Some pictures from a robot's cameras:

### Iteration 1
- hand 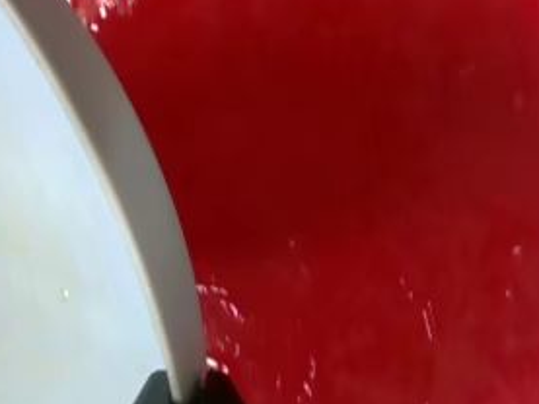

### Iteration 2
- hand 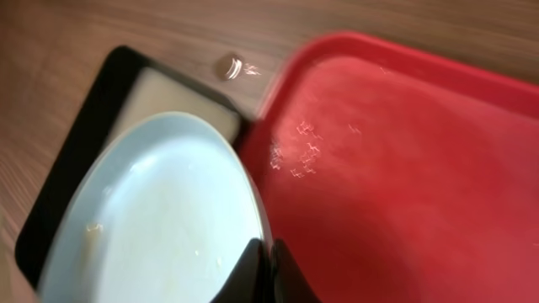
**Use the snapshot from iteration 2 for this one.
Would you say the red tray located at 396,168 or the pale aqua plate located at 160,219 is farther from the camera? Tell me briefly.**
the red tray

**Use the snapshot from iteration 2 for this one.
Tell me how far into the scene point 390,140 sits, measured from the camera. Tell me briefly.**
About 205 millimeters from the camera.

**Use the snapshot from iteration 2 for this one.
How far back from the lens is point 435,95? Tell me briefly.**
198 millimeters or so.

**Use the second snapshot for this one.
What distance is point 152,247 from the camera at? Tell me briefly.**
Around 166 millimeters.

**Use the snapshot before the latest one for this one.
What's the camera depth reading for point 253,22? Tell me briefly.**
Looks like 207 millimeters.

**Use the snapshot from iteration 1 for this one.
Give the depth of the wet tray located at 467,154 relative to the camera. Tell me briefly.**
Close to 203 millimeters.

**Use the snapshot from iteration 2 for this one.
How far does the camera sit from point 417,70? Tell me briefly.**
Somewhere near 202 millimeters.

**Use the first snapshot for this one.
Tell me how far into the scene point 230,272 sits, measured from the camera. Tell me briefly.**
Close to 228 millimeters.

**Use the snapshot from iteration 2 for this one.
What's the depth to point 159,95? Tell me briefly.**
296 millimeters from the camera.

